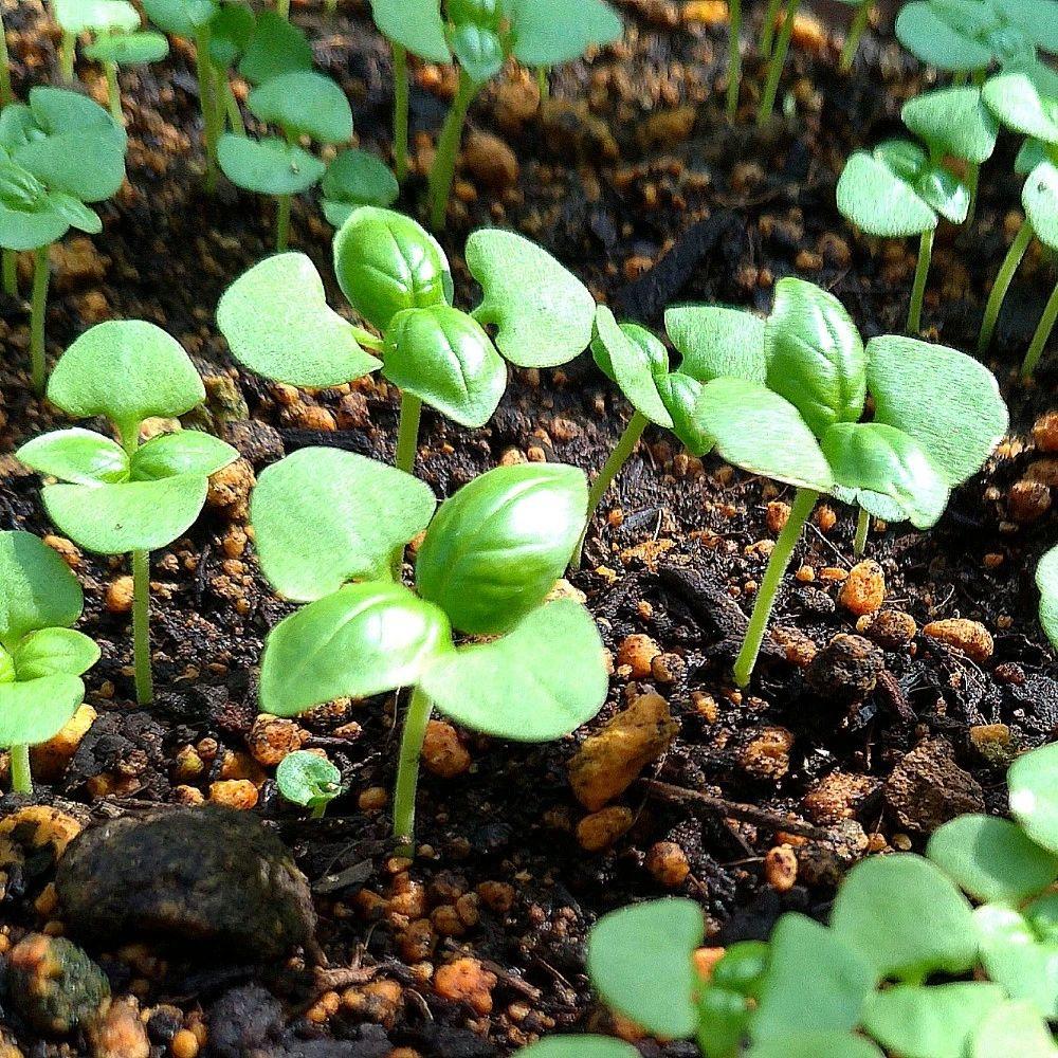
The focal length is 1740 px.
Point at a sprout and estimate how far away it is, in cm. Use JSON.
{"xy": [454, 591], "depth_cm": 10.5}
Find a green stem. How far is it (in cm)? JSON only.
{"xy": [772, 584], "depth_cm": 12.8}
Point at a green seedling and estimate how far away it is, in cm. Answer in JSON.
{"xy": [834, 426], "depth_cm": 11.8}
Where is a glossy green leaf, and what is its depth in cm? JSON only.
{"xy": [349, 646], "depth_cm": 10.0}
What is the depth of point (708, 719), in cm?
13.2
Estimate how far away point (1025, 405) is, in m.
0.158
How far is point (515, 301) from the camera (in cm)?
12.4
